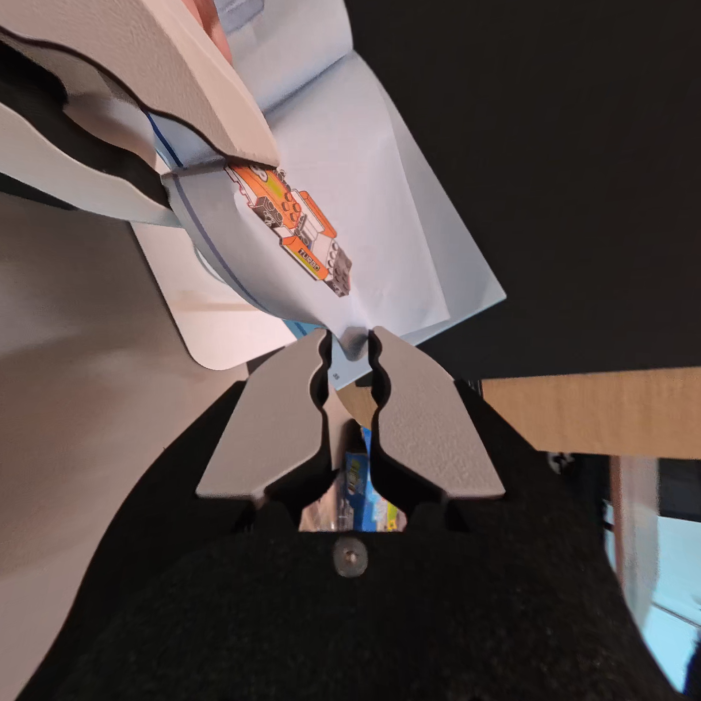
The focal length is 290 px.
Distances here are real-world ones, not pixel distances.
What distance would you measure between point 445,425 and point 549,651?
0.145 feet

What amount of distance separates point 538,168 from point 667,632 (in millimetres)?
6008

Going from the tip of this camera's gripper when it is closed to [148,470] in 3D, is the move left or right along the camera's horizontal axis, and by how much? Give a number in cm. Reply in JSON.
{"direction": "left", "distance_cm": 4.6}

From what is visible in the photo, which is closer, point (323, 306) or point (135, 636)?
point (135, 636)

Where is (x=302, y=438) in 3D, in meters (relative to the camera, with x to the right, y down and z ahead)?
(-0.012, 0.023, 0.075)

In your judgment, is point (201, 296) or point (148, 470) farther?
point (201, 296)

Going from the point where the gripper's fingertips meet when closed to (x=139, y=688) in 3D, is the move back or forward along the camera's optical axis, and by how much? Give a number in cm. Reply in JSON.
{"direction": "back", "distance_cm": 10.7}

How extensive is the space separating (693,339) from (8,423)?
394mm

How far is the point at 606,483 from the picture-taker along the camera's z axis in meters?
1.30

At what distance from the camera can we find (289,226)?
4.79 inches

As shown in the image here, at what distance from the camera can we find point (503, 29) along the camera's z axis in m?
0.11

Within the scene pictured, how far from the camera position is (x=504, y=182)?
12.2cm

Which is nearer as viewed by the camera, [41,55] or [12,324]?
[41,55]

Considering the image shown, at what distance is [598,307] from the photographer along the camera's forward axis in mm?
117

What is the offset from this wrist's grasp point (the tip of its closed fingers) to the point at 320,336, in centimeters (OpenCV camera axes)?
(-1.2, 0.3, -2.6)

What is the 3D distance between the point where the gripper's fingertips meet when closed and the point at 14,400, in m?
0.26

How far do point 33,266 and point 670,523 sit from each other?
5.20 metres

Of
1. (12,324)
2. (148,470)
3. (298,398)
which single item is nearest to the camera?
(148,470)

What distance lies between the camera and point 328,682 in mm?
38

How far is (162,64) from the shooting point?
0.08m

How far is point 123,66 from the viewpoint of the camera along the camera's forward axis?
0.262 ft

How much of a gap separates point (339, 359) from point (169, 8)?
13.0cm

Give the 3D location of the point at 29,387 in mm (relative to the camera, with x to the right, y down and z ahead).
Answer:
(-240, 28, 220)

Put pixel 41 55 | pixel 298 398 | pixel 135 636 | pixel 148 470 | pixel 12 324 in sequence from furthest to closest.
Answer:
pixel 12 324, pixel 41 55, pixel 298 398, pixel 148 470, pixel 135 636

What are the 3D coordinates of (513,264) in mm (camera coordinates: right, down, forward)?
(71, -38, 129)

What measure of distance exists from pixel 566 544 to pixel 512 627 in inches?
0.85

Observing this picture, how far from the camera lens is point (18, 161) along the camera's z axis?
0.10 meters
